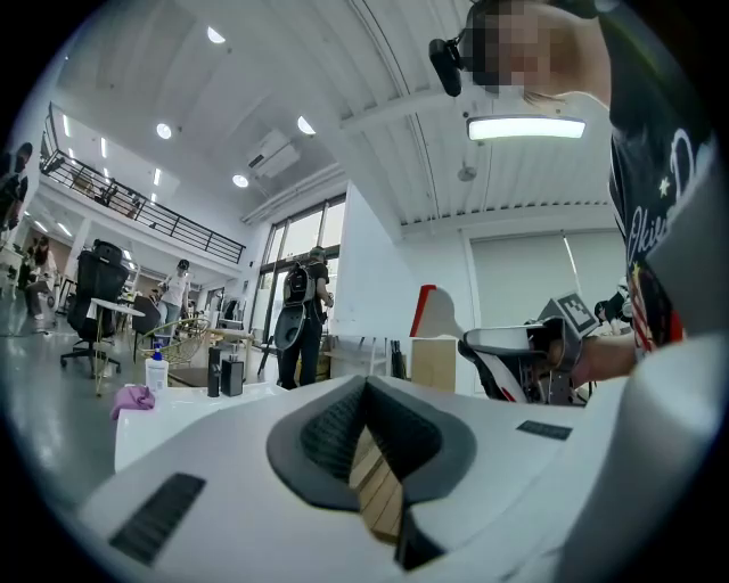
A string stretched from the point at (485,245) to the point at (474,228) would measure 12.9 in.
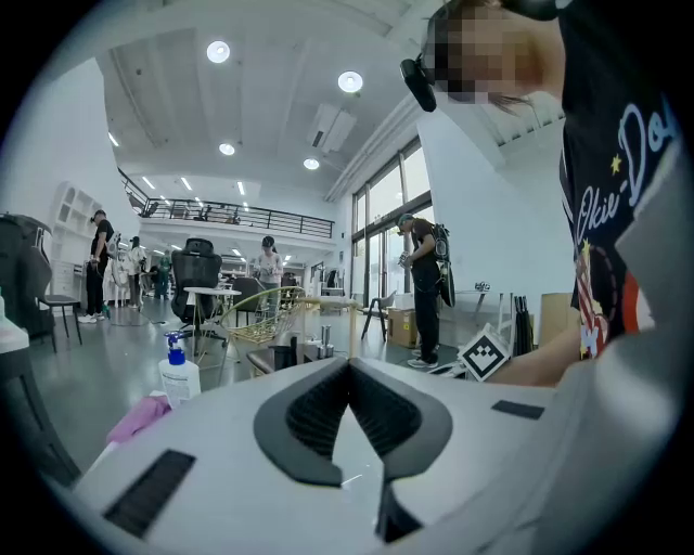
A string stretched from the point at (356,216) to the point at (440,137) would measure 152.8 in.
